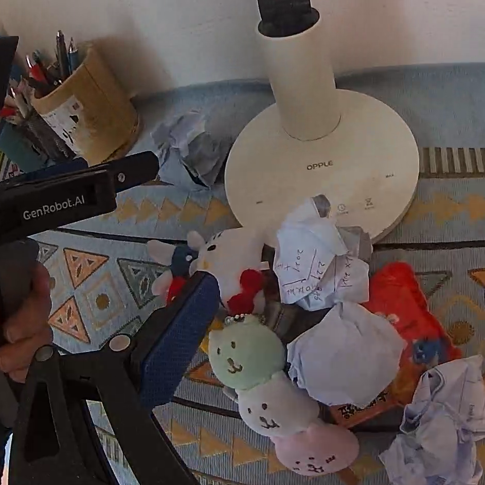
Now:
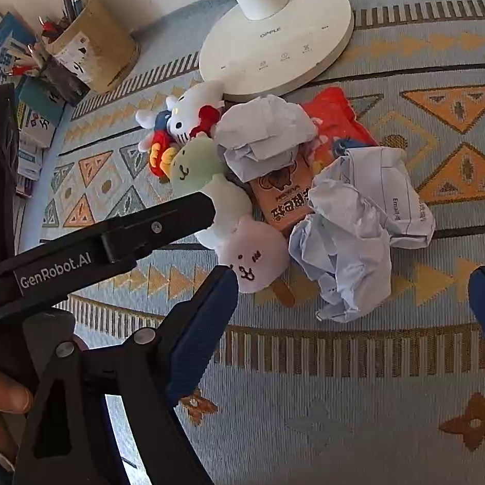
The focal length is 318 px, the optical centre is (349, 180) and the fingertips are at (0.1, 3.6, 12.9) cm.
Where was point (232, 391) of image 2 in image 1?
out of view
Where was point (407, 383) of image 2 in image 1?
out of view
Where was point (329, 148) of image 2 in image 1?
[409, 355]
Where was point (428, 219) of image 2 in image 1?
out of view
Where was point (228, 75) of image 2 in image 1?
[268, 219]
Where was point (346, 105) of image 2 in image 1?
[416, 287]
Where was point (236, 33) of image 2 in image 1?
[276, 155]
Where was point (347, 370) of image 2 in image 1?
out of view
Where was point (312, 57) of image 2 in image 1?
[377, 219]
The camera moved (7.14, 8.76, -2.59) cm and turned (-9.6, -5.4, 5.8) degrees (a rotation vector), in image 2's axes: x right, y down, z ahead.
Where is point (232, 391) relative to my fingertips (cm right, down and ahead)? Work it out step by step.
In image 1: out of view, so can't triangulate
Depth: about 17.8 cm
Right of the camera: about -8.4 cm
Down from the camera: about 15.0 cm
From the fingertips = (right, down, depth) - fingertips = (-8.4, 15.0, 17.8) - (0.1, 3.6, 12.9) = (-8.5, 11.4, 4.9) cm
Between the fingers? no
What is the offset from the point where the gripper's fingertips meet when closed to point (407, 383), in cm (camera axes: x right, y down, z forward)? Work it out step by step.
In image 1: out of view, so can't triangulate
Depth: about 16.2 cm
Right of the camera: about 3.5 cm
Down from the camera: about 12.4 cm
From the fingertips = (right, down, depth) - fingertips = (3.5, 12.4, 16.2) - (0.1, 3.6, 12.9) = (3.4, 8.8, 3.3) cm
Between the fingers? no
